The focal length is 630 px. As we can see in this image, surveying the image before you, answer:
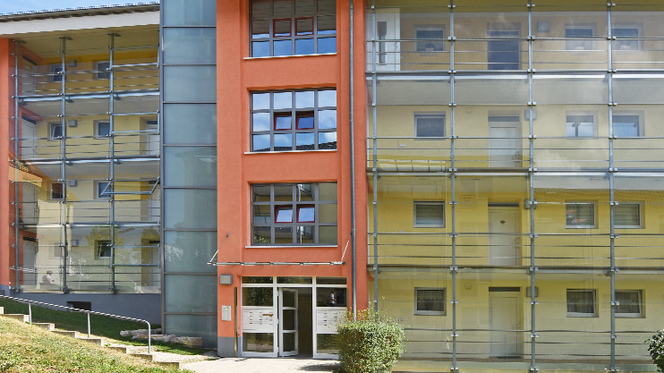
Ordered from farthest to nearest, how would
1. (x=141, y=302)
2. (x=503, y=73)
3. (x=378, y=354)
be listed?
1. (x=141, y=302)
2. (x=503, y=73)
3. (x=378, y=354)

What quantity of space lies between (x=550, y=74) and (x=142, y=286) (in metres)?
13.7

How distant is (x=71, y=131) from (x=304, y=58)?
34.2ft

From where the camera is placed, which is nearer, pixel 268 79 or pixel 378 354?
pixel 378 354

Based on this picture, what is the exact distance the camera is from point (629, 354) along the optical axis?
52.5 feet

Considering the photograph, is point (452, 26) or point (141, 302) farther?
point (141, 302)

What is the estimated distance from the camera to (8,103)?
20.9 metres

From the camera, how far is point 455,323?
16037mm

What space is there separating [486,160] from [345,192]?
12.3 ft

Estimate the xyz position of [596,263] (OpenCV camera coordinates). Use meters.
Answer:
(6.66, 1.95, 16.27)

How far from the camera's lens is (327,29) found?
54.8ft

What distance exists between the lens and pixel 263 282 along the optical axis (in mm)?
16454

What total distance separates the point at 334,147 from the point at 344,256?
2.85 metres

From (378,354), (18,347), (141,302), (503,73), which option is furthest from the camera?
(141,302)

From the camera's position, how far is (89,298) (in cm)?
2024

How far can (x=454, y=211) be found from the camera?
53.1 feet

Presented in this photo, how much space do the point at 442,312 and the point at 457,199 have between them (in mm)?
2918

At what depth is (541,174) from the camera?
1617 cm

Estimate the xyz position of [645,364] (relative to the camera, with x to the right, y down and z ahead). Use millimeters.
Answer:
(7628, 4349, 15769)

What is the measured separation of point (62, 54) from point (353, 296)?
1392cm

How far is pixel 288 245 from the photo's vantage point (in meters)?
16.3

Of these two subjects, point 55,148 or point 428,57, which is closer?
point 428,57

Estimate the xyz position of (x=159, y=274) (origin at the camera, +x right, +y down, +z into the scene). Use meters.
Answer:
(-5.39, 2.74, 19.29)
